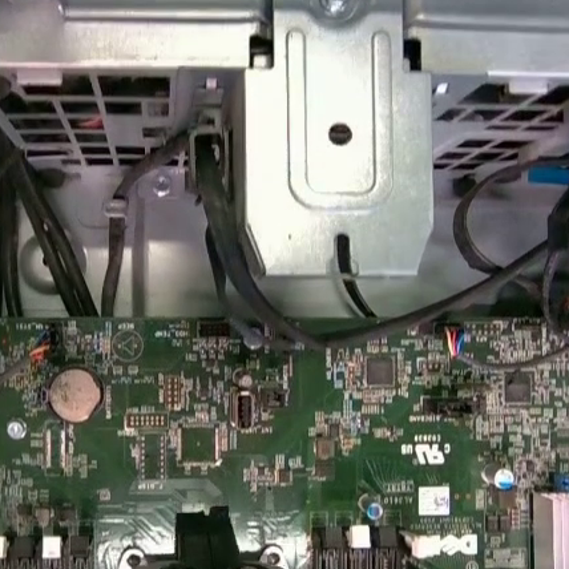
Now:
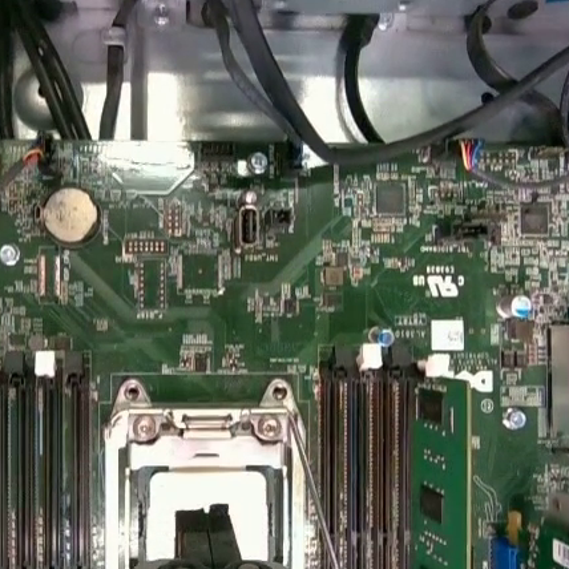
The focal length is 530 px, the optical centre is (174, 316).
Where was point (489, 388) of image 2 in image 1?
[474, 551]
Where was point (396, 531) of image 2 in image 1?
out of view
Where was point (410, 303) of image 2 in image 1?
[398, 471]
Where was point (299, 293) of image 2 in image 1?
[293, 463]
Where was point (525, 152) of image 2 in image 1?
[509, 323]
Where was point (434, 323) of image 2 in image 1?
[421, 490]
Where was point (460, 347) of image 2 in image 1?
[446, 512]
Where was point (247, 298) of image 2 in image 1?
[243, 468]
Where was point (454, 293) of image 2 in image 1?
[440, 460]
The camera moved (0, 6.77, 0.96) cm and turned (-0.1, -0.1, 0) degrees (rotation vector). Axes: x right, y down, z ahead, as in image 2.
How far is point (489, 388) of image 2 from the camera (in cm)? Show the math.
In image 1: (474, 551)
Lens distortion: small
Without the rotation = (474, 551) rotated by (0.1, 0.1, 0) degrees = (475, 550)
Shift in y = 550 − 388 = 162 px
Pixels from centre = 550 − 316 = 234 px
Depth = (focal length × move down − pixels from centre × move ahead) / shift = (530 × 6.77 − 234 × 0.96) / 162 = (3588.1 − 224.64) / 162 = 3363.46 / 162 = 20.8 cm
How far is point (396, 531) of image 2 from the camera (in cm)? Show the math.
In image 1: out of view, so can't triangulate
Depth by eye ≈ 19.8 cm
